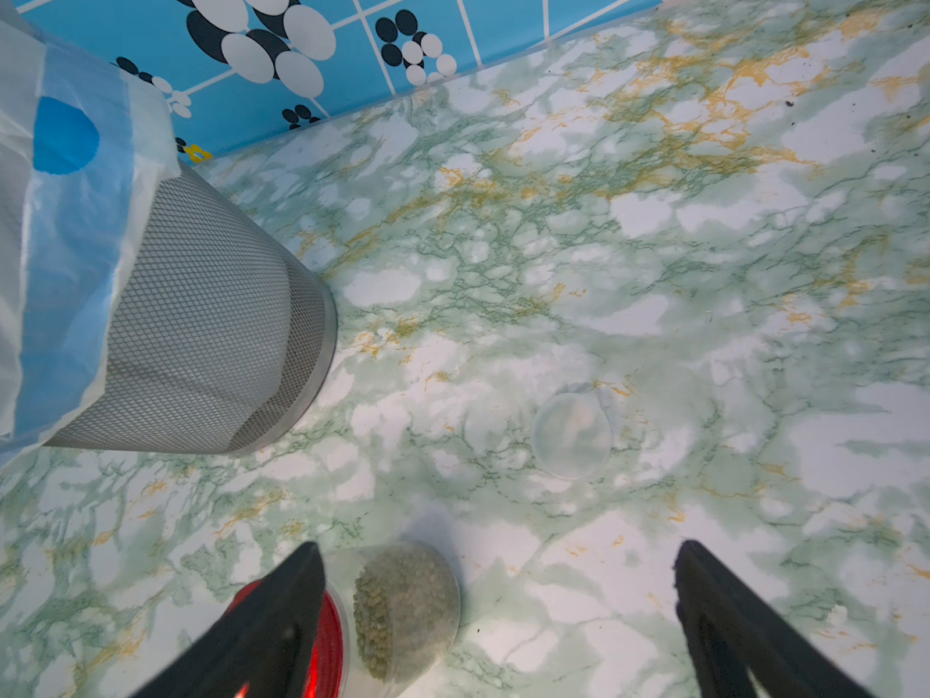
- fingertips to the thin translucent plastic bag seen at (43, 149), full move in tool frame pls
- 16.5 cm left; 8.3 cm up; 9.3 cm forward
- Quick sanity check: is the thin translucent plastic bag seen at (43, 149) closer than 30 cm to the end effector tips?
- Yes
